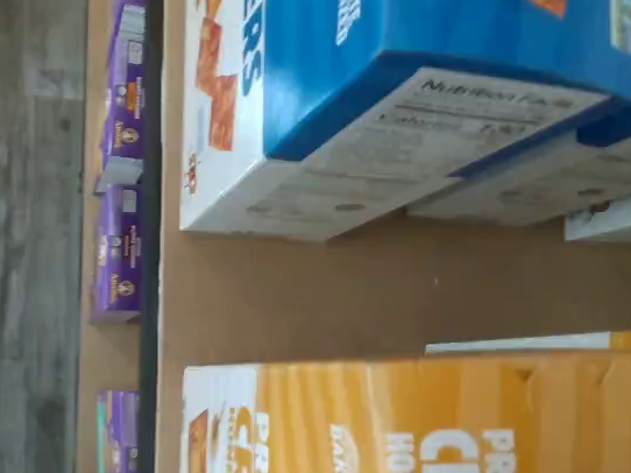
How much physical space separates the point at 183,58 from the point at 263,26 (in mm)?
137

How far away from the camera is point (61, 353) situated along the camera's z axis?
974mm

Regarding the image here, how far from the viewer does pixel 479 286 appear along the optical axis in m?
0.383

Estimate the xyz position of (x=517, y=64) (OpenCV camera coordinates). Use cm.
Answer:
(4.0, -3.4, 14.2)

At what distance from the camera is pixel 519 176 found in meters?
0.288

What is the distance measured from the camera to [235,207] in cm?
27.6

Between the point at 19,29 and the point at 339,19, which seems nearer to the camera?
the point at 339,19

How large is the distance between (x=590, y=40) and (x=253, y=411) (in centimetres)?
13.5

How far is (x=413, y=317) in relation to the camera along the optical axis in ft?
1.199

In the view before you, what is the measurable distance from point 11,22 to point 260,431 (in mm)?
995

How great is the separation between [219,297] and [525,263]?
17.7 cm

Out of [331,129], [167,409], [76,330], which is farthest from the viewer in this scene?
[76,330]

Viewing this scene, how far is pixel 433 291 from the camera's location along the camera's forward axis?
372 millimetres

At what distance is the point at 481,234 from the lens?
0.389 meters

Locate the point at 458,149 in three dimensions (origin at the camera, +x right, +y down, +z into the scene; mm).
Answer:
(40, -24, 199)

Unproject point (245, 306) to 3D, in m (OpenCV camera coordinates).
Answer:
(-0.034, 0.034, 0.335)

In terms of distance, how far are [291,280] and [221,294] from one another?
36 mm

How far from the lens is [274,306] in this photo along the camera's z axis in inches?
13.37

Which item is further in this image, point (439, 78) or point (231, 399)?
point (231, 399)

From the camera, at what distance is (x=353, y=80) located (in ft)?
0.501

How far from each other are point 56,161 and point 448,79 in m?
0.956

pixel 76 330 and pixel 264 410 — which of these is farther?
pixel 76 330

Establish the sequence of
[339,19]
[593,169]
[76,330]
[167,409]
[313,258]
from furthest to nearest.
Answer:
1. [76,330]
2. [313,258]
3. [167,409]
4. [593,169]
5. [339,19]
